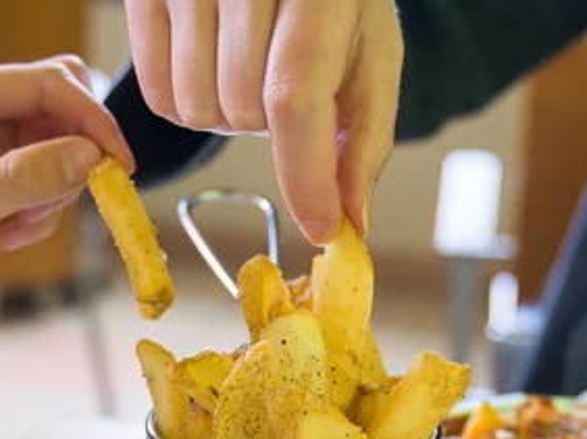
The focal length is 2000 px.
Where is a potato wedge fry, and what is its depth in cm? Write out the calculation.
Pixel: (132, 236)
Edges: (103, 161), (161, 315)
Span in the image = √((161 − 103)² + (315 − 161)²) = 165 px
Actual span ≈ 5.3 cm
Depth = focal length × actual span ÷ span in the image = 2000 × 5.3 ÷ 165 = 64.2 cm
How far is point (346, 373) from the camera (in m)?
0.638
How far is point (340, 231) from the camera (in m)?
0.646
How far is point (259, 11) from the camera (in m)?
0.643
